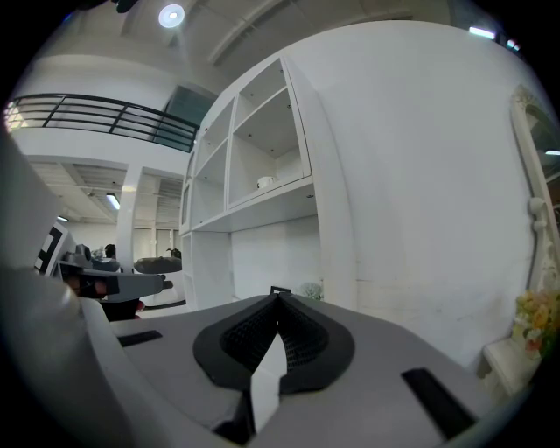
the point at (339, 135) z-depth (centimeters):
41.4
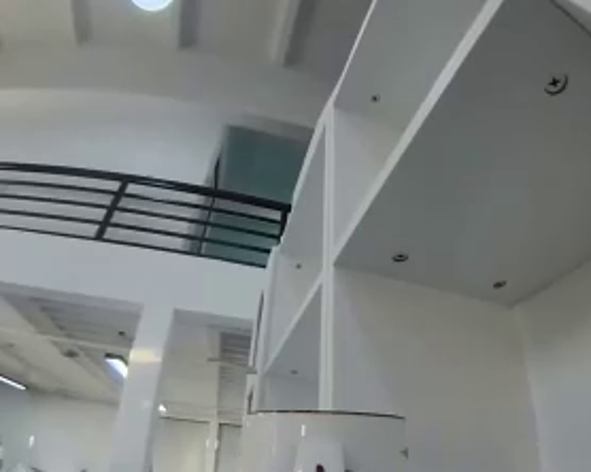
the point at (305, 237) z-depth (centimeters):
76.9
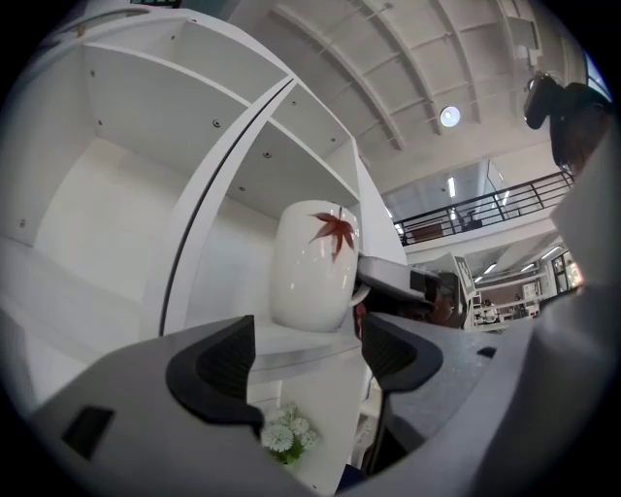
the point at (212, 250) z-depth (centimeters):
30.4
